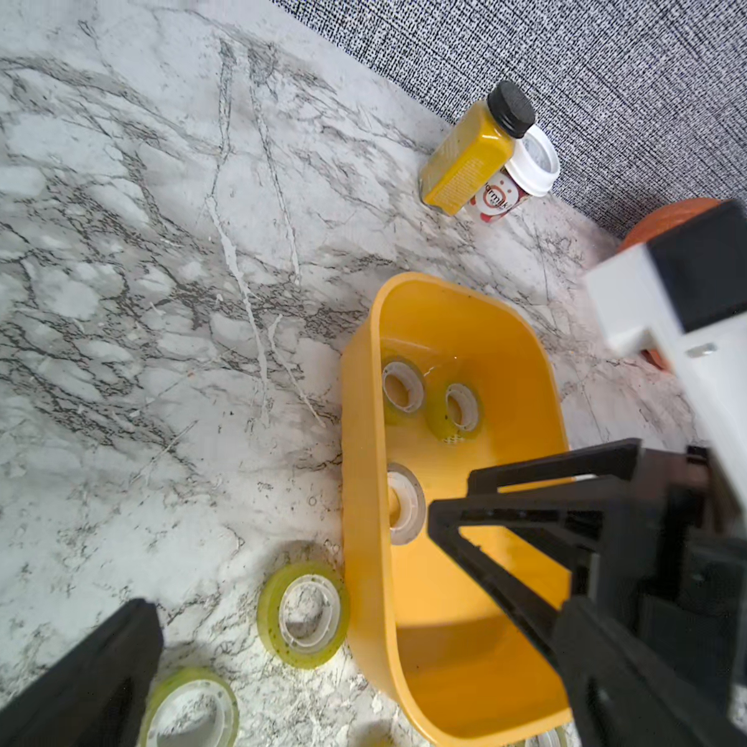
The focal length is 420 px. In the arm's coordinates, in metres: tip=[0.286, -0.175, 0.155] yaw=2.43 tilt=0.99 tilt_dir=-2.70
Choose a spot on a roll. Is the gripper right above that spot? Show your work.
Roll: pixel (302, 649)
Where the gripper would land: (201, 591)
Error right in the image ≈ 0.050 m
Error up in the image ≈ -0.026 m
Image right, in the arm's axes = (cos(yaw), sin(yaw)) = (cos(2.43), sin(2.43)) = (-0.757, 0.653)
Image up, in the arm's axes = (-sin(yaw), cos(yaw)) = (-0.653, -0.757)
Move = error right · image right + error up · image up = 0.050 · (-0.757, 0.653) + (-0.026) · (-0.653, -0.757) = (-0.021, 0.052) m
Goal = tip + move = (0.286, -0.175) + (-0.021, 0.052) = (0.265, -0.123) m
Length of the move = √((-0.021)² + 0.052²) = 0.056 m
Lined up (within 0.02 m)? 0.056 ≥ 0.02, so no
